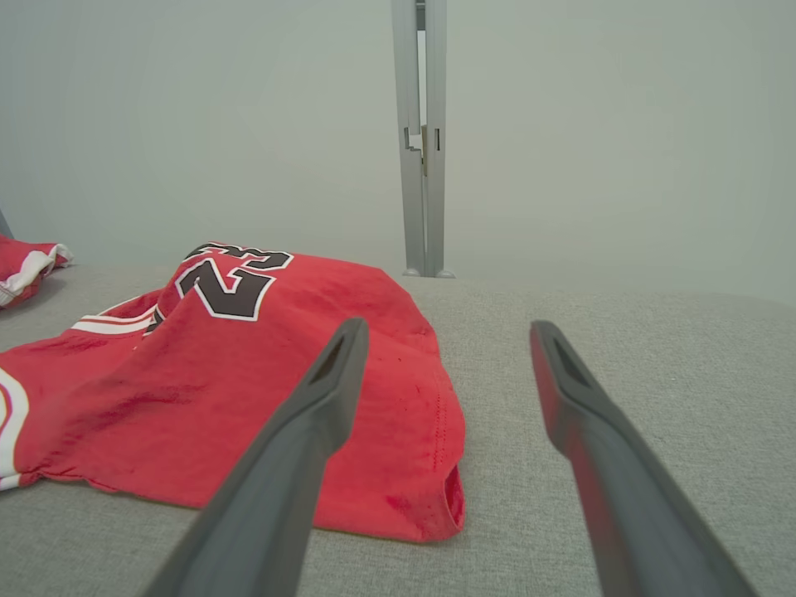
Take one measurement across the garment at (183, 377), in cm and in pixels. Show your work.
Actual span ≈ 16.1 cm
Endpoints: (183, 261), (183, 505)
Span in pixels = 505 − 261 = 244 px
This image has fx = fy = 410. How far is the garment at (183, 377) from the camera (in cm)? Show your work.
Distance from the camera = focal length × actual span / span in pixels = 410 × 16.1 / 244 = 27.1 cm
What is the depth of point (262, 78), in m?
0.683
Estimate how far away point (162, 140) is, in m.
0.761
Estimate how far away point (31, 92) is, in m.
0.748
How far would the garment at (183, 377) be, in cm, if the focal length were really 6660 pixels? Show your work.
Distance from the camera = focal length × actual span / span in pixels = 6660 × 16.1 / 244 = 439.5 cm
